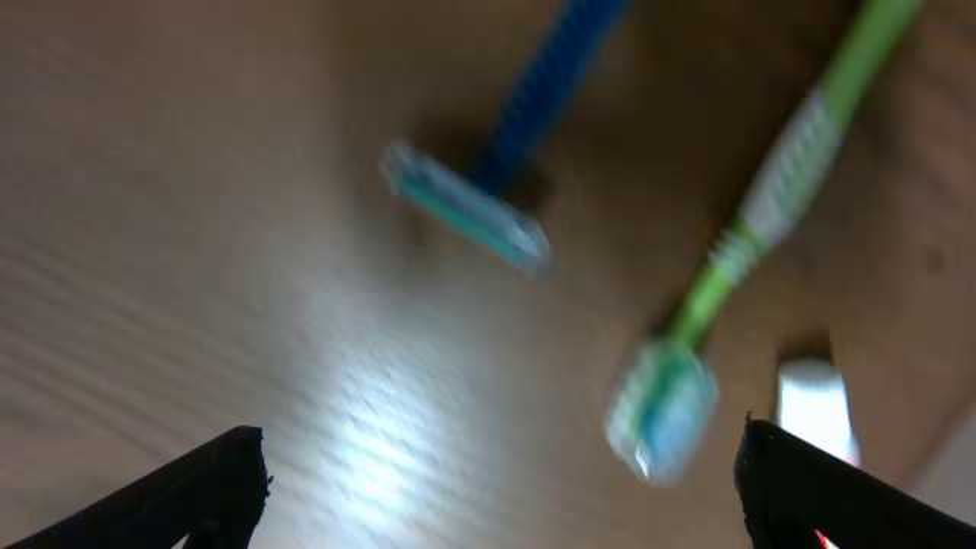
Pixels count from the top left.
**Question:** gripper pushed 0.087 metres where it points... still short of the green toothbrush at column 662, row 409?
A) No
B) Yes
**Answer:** A)

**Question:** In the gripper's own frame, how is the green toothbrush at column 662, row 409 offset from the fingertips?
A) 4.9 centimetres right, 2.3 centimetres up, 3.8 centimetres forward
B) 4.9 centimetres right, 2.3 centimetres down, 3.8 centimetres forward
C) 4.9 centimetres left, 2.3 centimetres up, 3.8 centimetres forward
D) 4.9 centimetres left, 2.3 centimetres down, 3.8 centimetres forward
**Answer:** B)

